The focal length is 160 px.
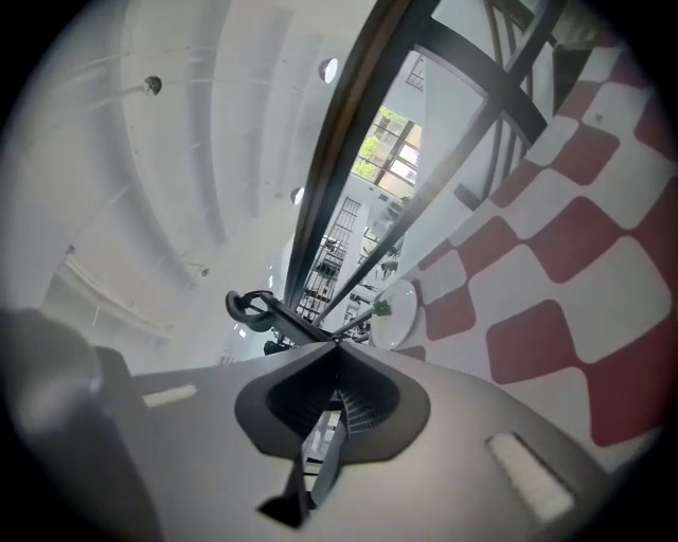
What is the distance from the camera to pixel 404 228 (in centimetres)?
37.7

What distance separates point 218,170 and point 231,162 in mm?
384

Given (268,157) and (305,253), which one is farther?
(268,157)

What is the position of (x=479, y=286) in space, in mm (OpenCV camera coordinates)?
(186, 25, 174)

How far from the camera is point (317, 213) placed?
38.5 centimetres

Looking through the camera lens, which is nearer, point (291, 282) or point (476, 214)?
point (476, 214)

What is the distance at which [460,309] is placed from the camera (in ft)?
0.627

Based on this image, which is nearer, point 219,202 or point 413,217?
point 413,217

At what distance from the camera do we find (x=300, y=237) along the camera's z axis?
1.500ft

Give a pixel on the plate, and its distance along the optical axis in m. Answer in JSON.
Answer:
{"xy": [394, 312], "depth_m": 0.350}

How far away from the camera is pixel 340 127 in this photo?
23.3cm

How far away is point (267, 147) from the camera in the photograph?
3471 mm

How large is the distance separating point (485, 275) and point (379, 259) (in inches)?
12.80

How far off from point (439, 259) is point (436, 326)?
0.412ft

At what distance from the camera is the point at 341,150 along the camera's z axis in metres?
0.268

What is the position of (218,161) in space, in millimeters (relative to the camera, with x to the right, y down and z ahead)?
(-2521, -2215, 2519)

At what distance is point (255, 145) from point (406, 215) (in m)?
4.582

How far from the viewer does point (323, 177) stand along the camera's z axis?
0.310 meters
